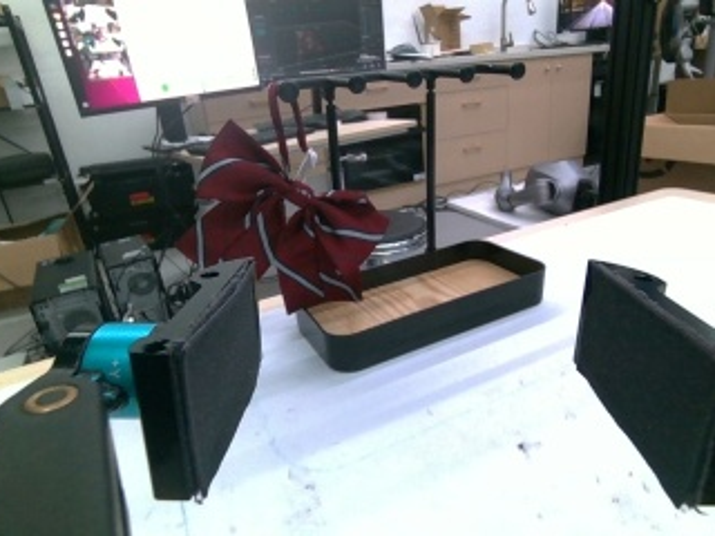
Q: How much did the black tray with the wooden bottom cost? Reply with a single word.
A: Unknown
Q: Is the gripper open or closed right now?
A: The gripper is open, with a wide gap between its two black fingers.
Q: Which object has the greater depth, the dark red striped bow @ (282, 224) or the spot at pixel (191, 36)? Reply in plain English.
A: The spot at pixel (191, 36) is farther.
Q: Are the camera and the spot at pixel (521, 215) separated by more than 5 metres? Write 1 for yes and 0 for no.
A: 0
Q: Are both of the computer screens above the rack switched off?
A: No, a bright picture is showing on the screen at the left.
Q: In this photo, does the black T-shaped rack @ (423, 77) lie less than 0.52 metres from the point the shot was taken from? Write 1 for yes and 0 for no.
A: 1
